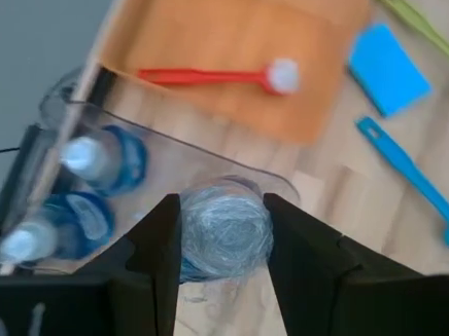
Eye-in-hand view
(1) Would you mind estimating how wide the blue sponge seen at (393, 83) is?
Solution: roughly 6.6 cm
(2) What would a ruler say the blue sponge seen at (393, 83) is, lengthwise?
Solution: Looks like 10.1 cm.
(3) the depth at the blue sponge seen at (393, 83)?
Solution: Somewhere near 39.7 cm.
